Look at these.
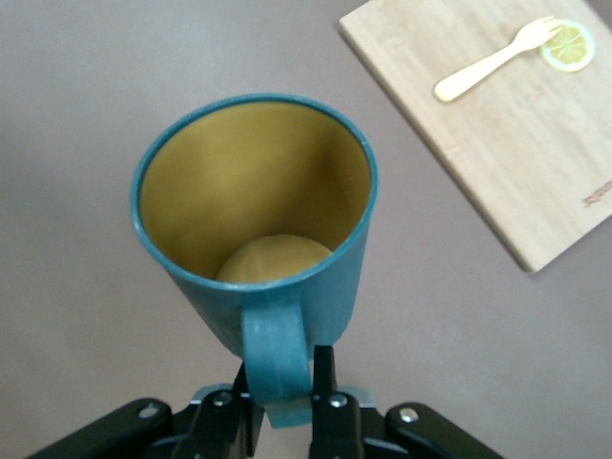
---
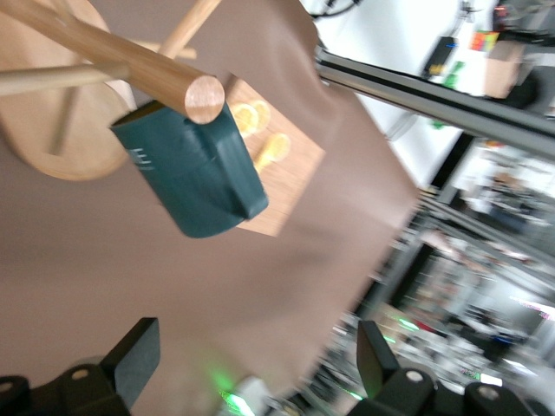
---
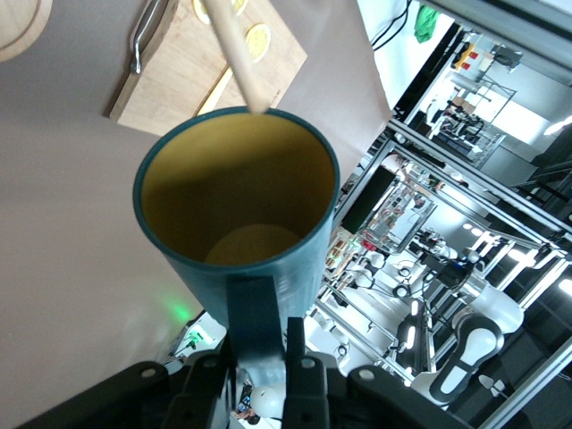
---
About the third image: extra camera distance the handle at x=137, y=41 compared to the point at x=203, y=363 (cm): 26
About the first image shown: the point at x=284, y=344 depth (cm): 11
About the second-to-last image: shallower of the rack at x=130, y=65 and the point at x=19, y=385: point at x=19, y=385
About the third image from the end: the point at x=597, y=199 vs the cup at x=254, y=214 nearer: cup at x=254, y=214
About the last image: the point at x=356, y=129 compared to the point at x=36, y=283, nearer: point at x=36, y=283
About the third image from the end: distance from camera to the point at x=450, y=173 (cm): 42
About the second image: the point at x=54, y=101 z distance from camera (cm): 37
